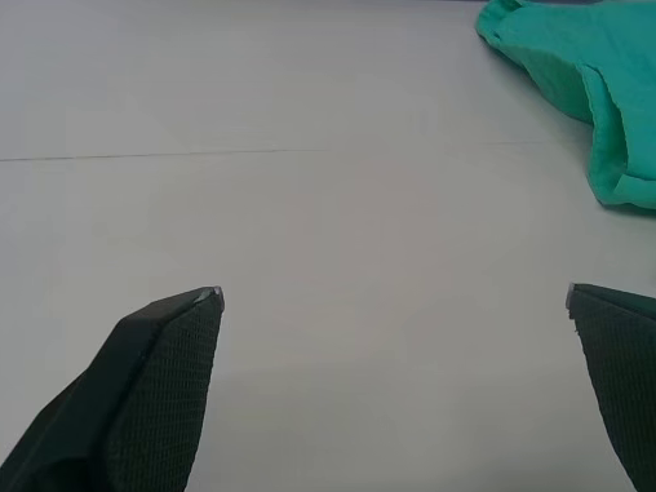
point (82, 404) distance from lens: 6.3 centimeters
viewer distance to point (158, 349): 7.3 centimeters
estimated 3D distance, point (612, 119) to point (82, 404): 24.8 centimeters
